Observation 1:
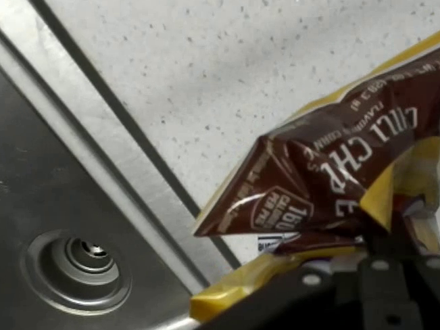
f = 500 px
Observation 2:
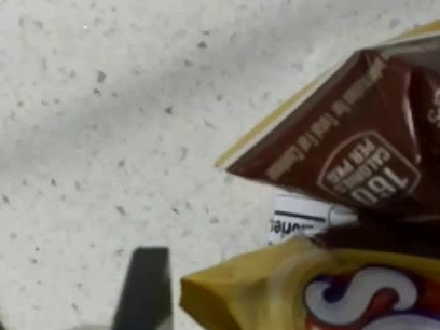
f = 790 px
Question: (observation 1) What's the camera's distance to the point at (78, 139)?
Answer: 12.9 inches, roughly.

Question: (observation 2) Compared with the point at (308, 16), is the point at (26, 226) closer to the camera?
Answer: no

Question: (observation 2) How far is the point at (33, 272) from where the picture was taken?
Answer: The point at (33, 272) sits about 9.8 inches away.

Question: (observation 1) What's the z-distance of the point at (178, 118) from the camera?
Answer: The point at (178, 118) sits about 12.1 inches away.

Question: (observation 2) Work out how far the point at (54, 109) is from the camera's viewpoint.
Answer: Close to 8.9 inches.

